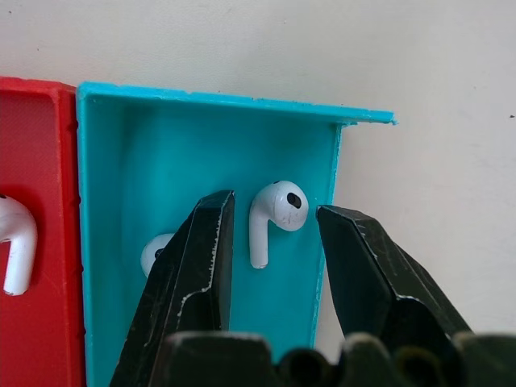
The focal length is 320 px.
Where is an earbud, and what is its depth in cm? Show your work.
Position in the image: (275, 210)
Endpoints: (249, 242), (299, 188)
Size in pixels = sqrt((299 - 249)^2 + (242 - 188)^2) = 74 px
Real size: about 2.4 cm
Depth = focal length * real size / size in pixels = 320 * 2.4 / 74 = 10.4 cm
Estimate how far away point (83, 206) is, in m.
0.071
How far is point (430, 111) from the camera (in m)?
0.113
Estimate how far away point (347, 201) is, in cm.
11.2
